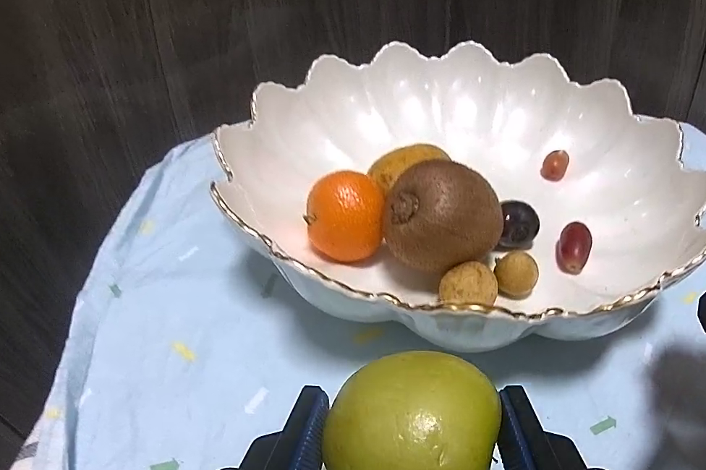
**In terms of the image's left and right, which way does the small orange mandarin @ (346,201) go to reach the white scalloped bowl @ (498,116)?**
Right

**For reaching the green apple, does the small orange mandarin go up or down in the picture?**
Down

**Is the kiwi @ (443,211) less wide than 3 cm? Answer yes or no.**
No

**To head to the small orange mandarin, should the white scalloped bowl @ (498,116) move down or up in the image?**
Down

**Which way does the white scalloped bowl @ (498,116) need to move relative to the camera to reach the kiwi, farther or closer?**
Closer

